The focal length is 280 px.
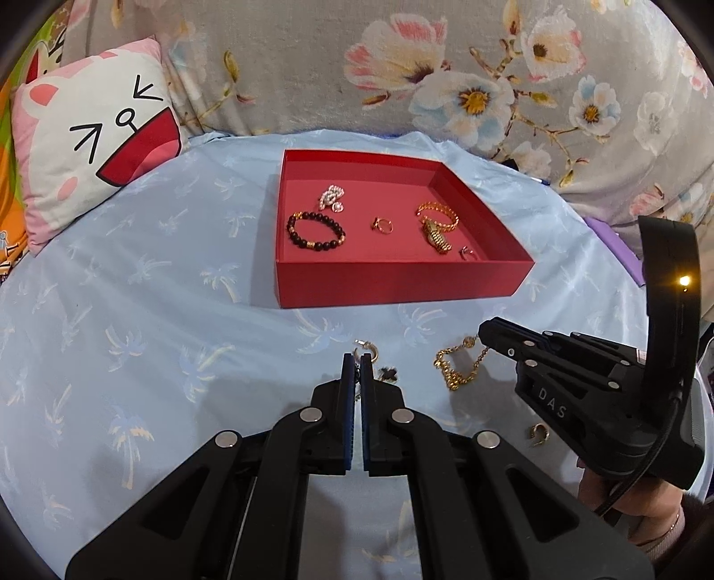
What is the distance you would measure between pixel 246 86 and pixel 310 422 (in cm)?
57.0

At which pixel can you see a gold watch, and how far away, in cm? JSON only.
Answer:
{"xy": [434, 238], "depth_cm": 30.0}

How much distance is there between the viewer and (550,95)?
1.171ft

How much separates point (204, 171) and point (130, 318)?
26.9 centimetres

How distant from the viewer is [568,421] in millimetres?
79

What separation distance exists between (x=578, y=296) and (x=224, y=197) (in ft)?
1.634

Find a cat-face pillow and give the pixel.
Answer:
(98, 138)

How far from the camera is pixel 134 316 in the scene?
0.577 ft

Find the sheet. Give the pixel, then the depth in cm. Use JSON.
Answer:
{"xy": [134, 312], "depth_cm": 17.9}

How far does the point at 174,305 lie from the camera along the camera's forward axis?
19.3 cm

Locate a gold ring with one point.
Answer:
(383, 225)

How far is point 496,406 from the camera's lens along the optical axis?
17.6 centimetres

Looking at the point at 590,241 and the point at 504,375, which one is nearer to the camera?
the point at 504,375

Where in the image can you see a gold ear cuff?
(371, 349)

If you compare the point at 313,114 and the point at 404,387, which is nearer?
the point at 404,387

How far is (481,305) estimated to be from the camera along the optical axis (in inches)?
9.84

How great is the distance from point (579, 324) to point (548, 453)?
18.3 centimetres

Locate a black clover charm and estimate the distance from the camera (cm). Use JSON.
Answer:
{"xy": [387, 374], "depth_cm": 18.7}

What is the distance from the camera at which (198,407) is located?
14.4cm

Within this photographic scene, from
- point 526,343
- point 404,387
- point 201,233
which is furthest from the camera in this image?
point 201,233

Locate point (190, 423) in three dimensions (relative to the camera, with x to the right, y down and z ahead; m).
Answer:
(-0.106, 0.085, 0.136)

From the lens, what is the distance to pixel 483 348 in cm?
21.5

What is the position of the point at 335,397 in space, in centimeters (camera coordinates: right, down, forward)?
(-0.8, 3.8, 9.0)
